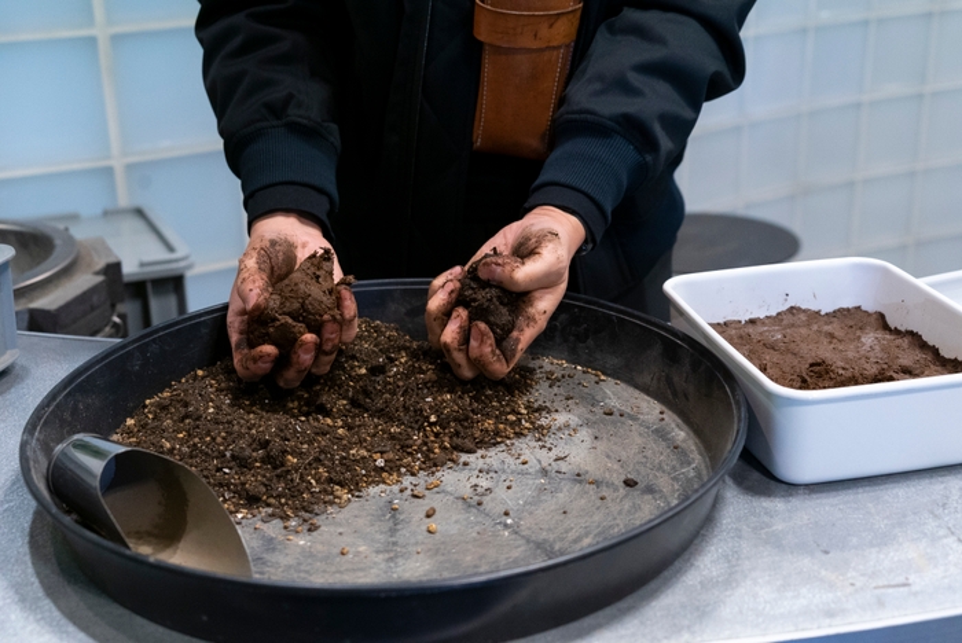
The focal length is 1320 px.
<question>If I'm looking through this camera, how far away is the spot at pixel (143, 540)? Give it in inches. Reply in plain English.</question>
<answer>Around 35.0 in.</answer>
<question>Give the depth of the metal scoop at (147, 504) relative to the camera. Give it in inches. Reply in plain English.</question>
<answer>35.6 in, roughly.</answer>
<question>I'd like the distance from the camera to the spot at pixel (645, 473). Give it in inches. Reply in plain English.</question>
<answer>Maybe 38.5 in.</answer>
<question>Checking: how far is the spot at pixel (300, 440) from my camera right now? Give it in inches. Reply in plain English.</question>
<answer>That's 39.4 in.</answer>
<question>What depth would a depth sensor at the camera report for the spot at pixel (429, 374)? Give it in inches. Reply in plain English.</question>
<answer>Depth: 42.6 in.</answer>
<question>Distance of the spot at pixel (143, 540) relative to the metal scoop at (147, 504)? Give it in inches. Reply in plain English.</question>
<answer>They're about 1.0 in apart.</answer>
